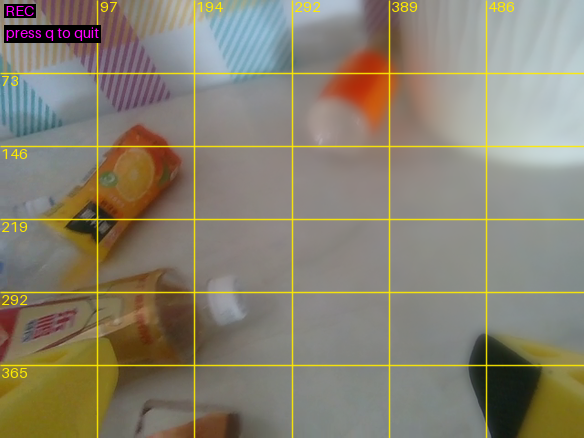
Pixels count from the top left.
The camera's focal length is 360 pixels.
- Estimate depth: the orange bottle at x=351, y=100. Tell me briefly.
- Its depth is about 11.2 inches.
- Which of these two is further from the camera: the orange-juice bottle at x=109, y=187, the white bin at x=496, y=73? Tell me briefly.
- the orange-juice bottle
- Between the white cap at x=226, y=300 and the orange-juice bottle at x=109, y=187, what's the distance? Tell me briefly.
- It's about 6.5 inches.
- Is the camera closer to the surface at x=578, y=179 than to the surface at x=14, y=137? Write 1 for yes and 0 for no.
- 1
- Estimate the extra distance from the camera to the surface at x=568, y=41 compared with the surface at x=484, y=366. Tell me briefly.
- Approximately 4.4 inches.
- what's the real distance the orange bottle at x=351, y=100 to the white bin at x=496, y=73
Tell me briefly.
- About 3.9 inches apart.
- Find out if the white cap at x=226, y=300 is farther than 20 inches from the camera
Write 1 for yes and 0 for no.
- 0
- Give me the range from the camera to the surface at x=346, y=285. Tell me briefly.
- Depth: 10.2 inches.
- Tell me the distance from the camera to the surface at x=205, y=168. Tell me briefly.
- Looks like 14.7 inches.
